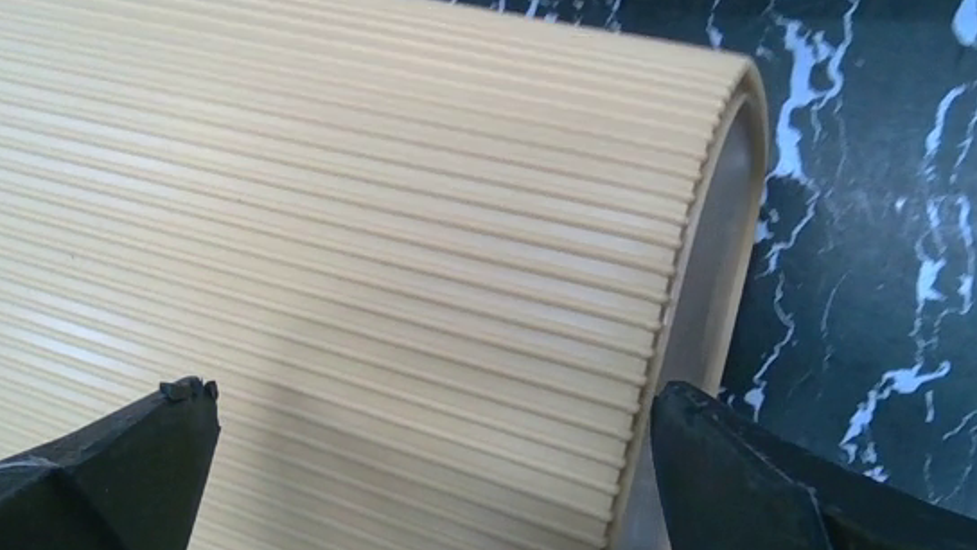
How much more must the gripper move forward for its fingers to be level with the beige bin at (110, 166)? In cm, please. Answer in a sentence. The forward distance from the fingertips along the approach axis to the beige bin is 5.1 centimeters.
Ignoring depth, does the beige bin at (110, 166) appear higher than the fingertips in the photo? Yes.
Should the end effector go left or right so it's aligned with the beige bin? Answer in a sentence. To bring the tool in line with the beige bin, nudge it left.
